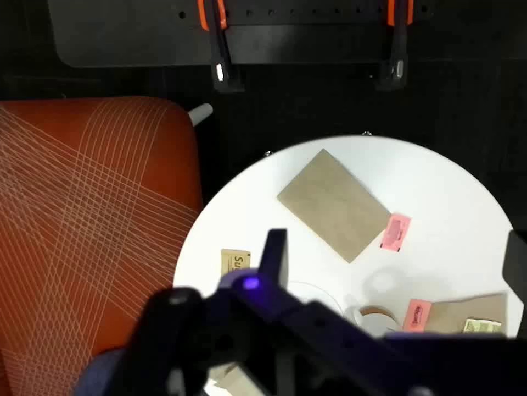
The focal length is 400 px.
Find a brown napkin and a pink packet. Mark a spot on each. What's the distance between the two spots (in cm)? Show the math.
Brown napkin: pixel (324, 196), depth ≈ 63.2 cm
Pink packet: pixel (397, 226), depth ≈ 65.4 cm
Difference across the image ≈ 12.9 cm
Depth difference = 65.4 - 63.2 = 2.2 cm
Straight-line distance = √(difference across the image² + depth difference²) = √(12.9² + 2.2²) = 13.1 cm
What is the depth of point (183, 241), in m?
0.909
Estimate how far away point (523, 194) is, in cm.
144.2
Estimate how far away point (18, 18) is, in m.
1.244
